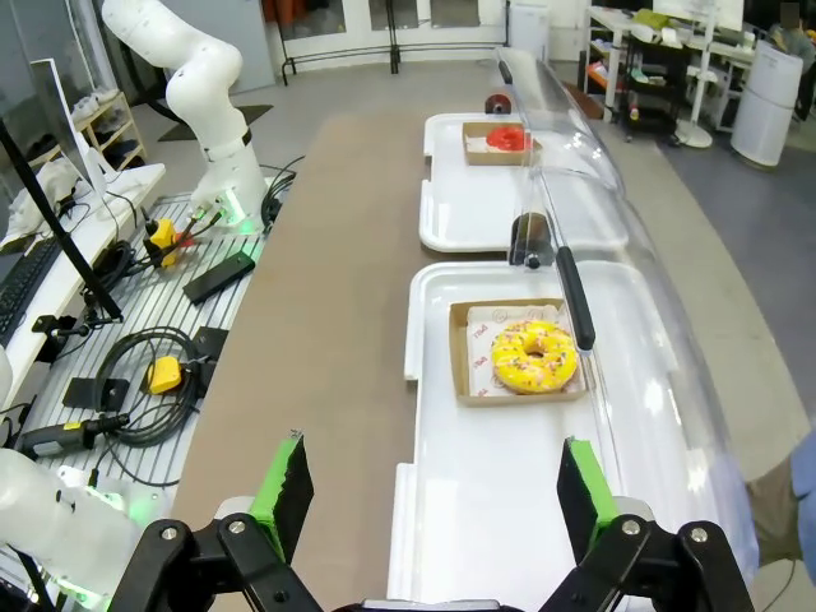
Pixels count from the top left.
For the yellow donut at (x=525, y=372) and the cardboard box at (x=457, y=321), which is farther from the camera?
the cardboard box
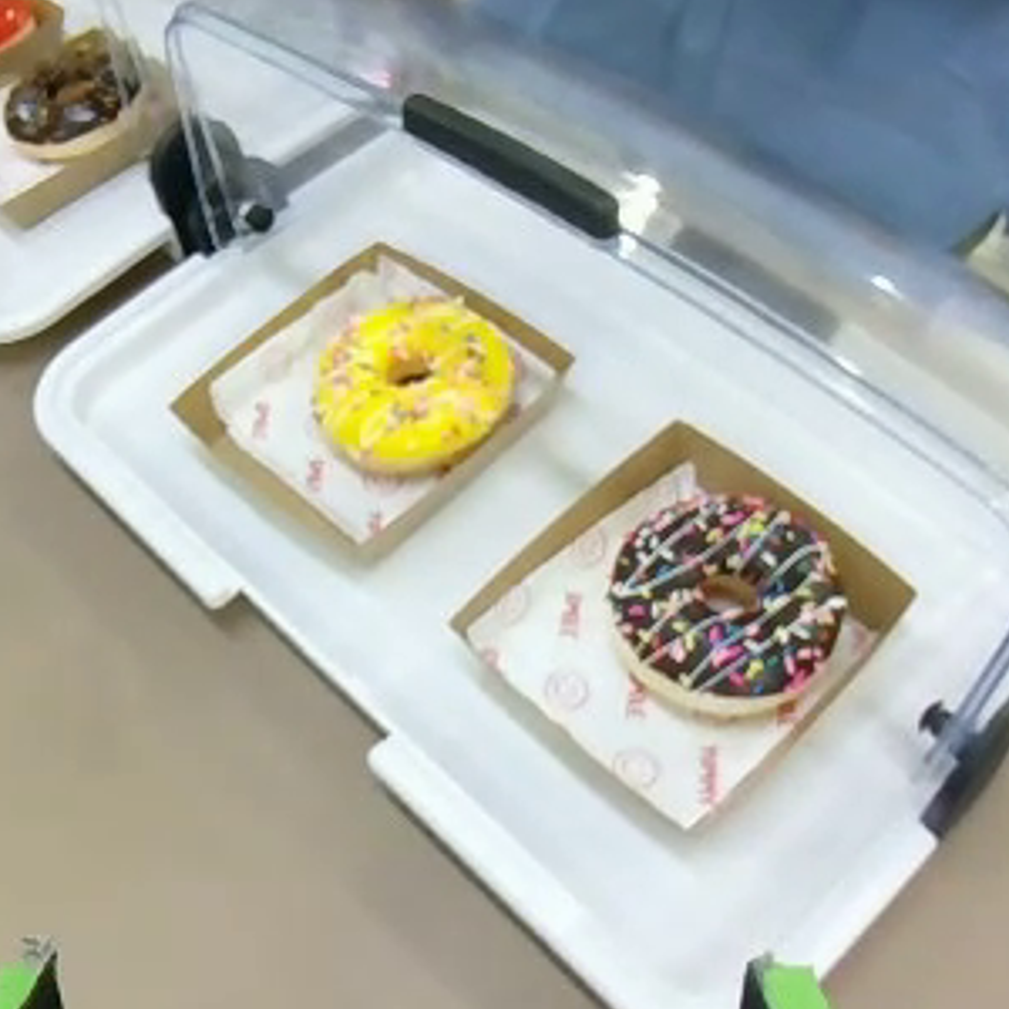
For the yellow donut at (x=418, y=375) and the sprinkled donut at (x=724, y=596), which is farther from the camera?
the yellow donut
